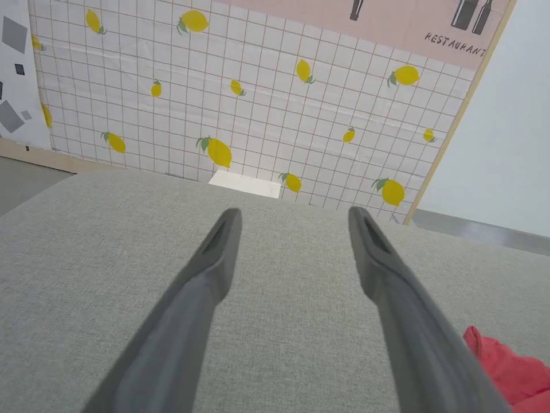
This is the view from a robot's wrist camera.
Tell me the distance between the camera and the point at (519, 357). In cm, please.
23 cm
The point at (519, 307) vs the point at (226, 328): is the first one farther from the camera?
yes
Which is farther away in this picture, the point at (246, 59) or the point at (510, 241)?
the point at (510, 241)
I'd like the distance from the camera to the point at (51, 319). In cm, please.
21 cm
